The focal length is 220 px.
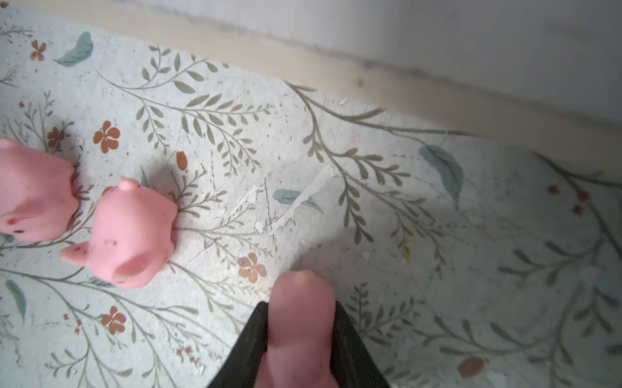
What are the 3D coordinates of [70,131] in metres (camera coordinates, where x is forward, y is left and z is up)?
(0.125, 0.131, 0.031)

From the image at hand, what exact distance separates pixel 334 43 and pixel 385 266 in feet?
0.313

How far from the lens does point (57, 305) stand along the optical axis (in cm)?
12.9

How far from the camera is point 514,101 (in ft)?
0.281

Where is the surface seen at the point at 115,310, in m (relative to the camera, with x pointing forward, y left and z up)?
(0.122, 0.103, -0.064)

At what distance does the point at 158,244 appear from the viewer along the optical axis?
99mm

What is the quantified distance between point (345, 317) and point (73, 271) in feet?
0.510

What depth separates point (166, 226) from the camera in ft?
0.336

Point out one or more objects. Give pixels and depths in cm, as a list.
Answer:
- pink pig (301,335): 7.7 cm

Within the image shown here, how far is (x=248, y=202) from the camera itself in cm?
10.6

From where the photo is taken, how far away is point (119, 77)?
0.387ft

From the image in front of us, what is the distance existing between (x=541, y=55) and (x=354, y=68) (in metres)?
0.070

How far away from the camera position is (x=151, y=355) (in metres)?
0.118

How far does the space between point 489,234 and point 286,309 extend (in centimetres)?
8.6

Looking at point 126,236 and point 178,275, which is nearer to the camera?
point 126,236

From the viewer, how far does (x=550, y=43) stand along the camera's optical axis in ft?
0.273

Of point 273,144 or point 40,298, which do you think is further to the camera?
point 40,298
